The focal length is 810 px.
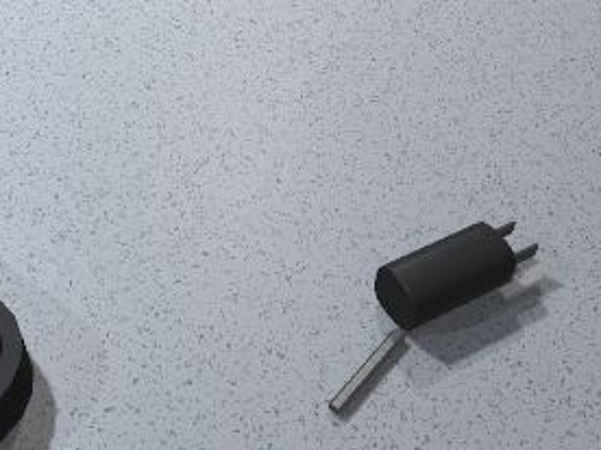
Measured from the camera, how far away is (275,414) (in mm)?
273

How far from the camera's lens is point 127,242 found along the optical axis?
0.318 meters

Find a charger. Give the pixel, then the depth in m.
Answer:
(447,275), 0.290 m

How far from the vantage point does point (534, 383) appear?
0.289 m

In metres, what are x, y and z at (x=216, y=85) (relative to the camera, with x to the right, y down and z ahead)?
(-0.041, -0.066, 0.386)

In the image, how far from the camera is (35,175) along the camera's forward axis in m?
0.340

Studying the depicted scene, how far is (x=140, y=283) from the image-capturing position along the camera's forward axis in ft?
1.001

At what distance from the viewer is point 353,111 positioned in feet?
1.245

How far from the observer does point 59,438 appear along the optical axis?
260 mm

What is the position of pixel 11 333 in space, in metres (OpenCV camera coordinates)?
(-0.097, 0.036, 0.262)

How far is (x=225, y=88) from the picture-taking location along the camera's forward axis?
38.5 centimetres
